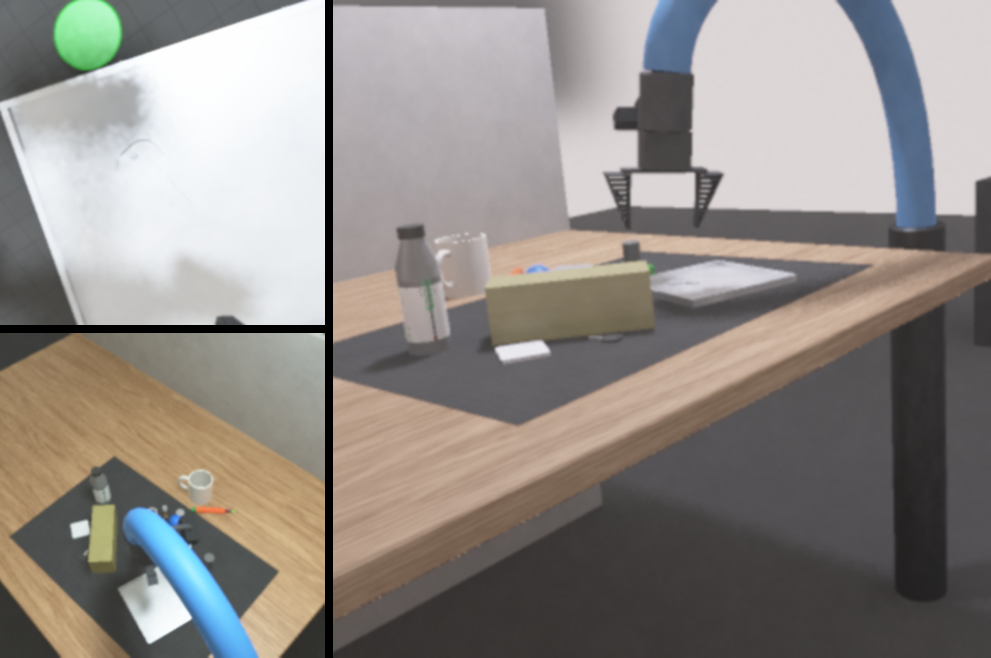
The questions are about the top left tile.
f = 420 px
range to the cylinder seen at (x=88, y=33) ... 0.181 meters
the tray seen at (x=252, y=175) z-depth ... 0.225 meters
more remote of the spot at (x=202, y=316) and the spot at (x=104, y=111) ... the spot at (x=202, y=316)
